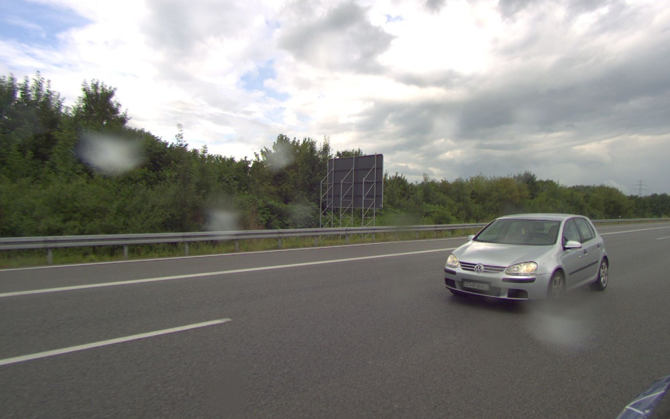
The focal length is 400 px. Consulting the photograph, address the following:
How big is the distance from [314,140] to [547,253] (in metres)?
29.6

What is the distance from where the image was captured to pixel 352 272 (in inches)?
381

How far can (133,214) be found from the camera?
46.4ft

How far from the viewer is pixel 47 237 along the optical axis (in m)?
11.0

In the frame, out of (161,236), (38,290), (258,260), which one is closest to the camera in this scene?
(38,290)

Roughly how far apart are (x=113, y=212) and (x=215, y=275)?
828 cm

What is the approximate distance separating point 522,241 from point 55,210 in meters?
14.8

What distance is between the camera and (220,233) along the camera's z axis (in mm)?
14623

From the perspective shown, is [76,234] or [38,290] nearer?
[38,290]

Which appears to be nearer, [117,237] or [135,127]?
[117,237]

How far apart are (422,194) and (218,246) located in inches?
1329

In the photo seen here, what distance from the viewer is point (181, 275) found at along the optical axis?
29.0ft

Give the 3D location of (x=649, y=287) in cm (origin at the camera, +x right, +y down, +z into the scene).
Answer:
(627, 149, 815)

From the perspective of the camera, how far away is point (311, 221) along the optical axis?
33.5 metres

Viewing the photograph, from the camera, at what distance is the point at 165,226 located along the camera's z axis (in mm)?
16414

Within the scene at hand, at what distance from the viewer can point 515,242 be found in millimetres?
6944

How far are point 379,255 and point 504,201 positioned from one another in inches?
2001

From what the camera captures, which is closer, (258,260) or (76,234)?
(258,260)

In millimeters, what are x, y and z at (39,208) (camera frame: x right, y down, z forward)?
(-10094, -27, 13148)

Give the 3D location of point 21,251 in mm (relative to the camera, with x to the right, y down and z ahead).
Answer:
(-10210, 1304, 12536)

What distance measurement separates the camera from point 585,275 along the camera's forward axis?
22.8 ft

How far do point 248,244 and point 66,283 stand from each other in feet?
28.2

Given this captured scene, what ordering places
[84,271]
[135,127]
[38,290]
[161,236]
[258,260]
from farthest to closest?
[135,127]
[161,236]
[258,260]
[84,271]
[38,290]
